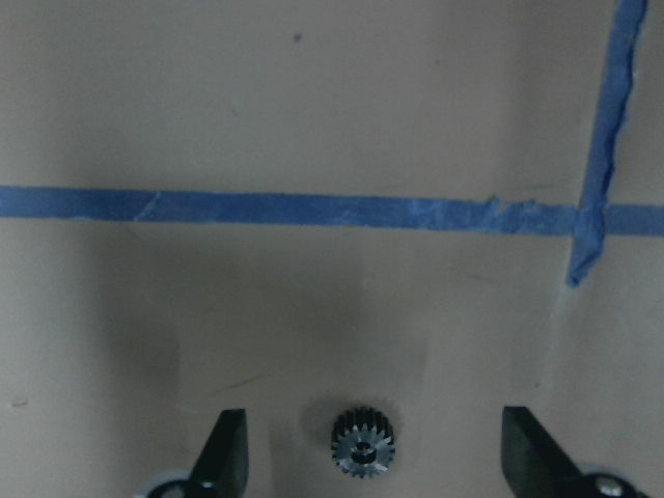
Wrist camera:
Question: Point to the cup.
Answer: not in frame

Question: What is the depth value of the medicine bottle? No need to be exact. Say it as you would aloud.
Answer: medicine bottle not found

Question: Point to the bearing gear.
Answer: <363, 445>

